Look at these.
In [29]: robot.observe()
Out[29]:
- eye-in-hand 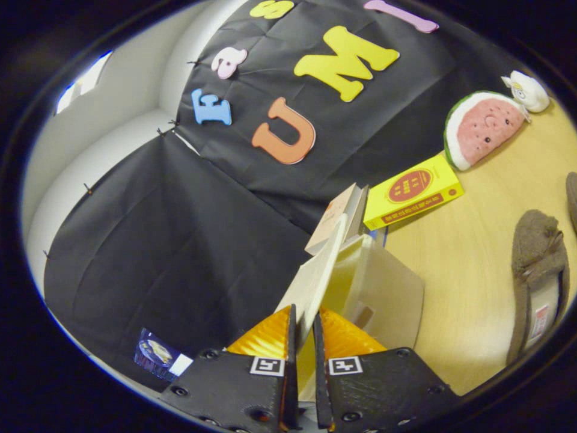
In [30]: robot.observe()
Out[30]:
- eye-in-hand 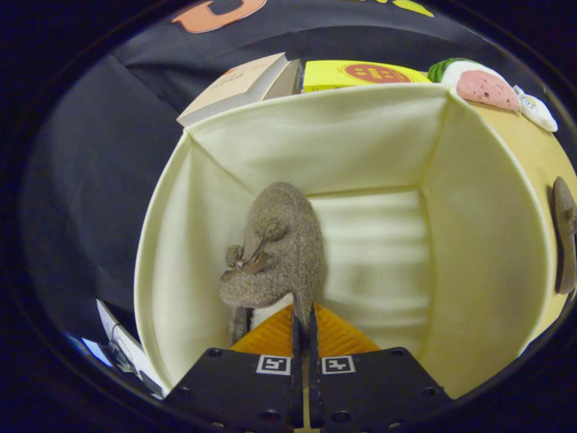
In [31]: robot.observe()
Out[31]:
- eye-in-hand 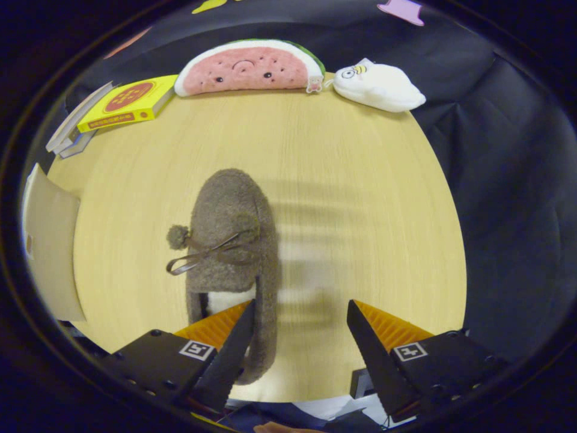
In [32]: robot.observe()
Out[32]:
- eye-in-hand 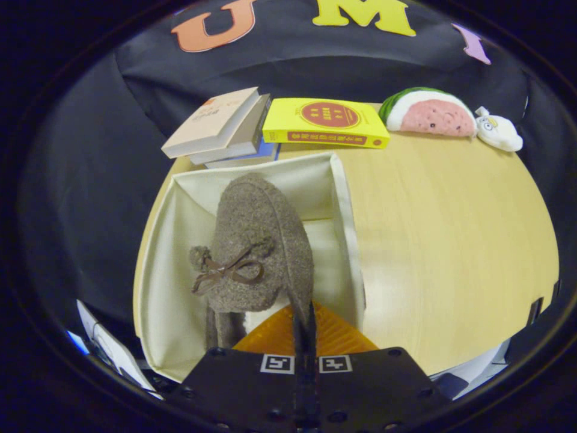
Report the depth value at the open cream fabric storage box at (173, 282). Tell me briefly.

Approximately 17.1 cm.

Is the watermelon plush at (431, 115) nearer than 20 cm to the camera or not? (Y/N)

N

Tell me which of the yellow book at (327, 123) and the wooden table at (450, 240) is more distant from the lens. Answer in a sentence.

The yellow book lies farther out.

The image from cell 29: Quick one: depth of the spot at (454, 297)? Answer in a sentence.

Its depth is about 17.7 cm.

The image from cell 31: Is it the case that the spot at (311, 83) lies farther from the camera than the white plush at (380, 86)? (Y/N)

Y

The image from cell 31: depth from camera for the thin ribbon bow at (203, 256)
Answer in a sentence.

I'd say 14.3 cm.

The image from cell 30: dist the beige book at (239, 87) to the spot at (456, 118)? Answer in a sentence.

I'd say 30.0 cm.

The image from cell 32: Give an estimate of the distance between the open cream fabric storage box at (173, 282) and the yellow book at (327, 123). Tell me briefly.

~40.2 cm

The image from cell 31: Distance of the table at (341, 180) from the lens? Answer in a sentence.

The camera is 24.8 cm from the table at (341, 180).

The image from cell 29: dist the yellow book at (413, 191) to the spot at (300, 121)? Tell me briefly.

Around 61.7 cm, point to point.

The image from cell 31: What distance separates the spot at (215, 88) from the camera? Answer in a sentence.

That's 27.3 cm.

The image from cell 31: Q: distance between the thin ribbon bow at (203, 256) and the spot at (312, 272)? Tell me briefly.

Approximately 11.7 cm.

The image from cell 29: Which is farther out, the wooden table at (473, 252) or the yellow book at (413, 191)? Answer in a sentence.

The yellow book is deeper.

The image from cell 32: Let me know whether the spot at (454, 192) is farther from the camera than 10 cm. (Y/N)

Y

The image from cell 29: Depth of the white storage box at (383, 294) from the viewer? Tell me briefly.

18.4 cm.

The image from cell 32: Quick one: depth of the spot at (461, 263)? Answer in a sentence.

It's roughly 20.9 cm from the lens.

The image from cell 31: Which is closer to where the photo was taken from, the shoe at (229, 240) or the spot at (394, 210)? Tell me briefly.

The shoe at (229, 240), it seems.

